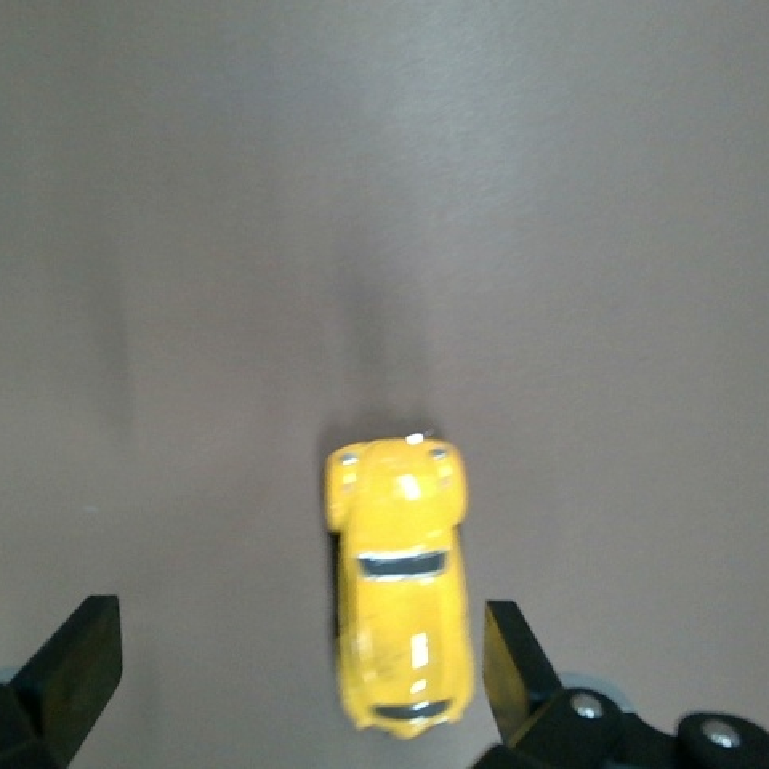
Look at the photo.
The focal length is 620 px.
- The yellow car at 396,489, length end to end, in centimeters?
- ~10.3 cm
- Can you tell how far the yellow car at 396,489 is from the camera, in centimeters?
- ~20.5 cm
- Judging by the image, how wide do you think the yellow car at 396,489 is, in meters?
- ~0.042 m
